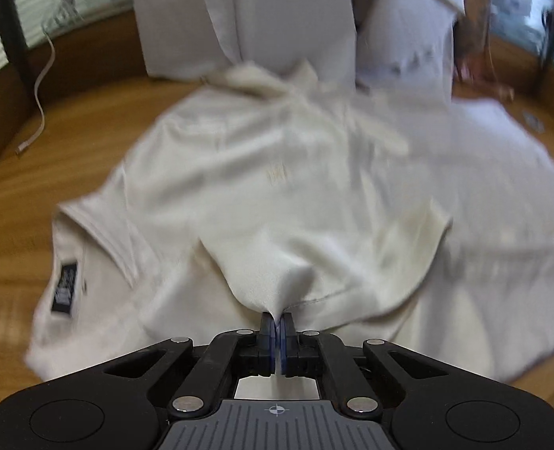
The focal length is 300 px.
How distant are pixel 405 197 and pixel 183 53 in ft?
1.25

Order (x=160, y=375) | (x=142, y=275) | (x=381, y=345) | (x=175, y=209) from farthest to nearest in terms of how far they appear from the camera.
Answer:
(x=175, y=209)
(x=142, y=275)
(x=381, y=345)
(x=160, y=375)

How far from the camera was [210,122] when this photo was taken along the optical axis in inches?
13.03

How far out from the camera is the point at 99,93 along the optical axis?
42.2 centimetres

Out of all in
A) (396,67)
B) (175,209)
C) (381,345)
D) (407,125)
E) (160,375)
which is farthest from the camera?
(396,67)

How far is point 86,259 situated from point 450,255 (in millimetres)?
312

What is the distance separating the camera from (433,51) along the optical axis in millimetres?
381

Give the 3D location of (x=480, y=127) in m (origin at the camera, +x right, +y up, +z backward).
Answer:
(0.313, 0.156, -0.358)

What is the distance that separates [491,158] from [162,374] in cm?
42.9

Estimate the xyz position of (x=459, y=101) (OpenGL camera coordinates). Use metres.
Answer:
(0.311, 0.217, -0.403)

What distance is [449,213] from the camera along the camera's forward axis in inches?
10.04

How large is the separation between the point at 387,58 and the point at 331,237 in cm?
34.9

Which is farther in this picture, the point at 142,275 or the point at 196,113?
the point at 196,113

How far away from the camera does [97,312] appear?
0.19 metres

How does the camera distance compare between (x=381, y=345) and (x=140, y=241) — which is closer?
(x=381, y=345)

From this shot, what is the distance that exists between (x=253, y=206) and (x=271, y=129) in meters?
0.12

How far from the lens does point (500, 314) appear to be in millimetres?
192

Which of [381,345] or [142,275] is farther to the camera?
[142,275]

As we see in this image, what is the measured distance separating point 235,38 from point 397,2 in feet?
0.80

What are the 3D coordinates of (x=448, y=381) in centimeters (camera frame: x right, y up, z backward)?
(4.7, -4.1, -6.2)

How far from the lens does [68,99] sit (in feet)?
1.41

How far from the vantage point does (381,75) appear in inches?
16.30

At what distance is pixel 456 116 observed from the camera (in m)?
0.36
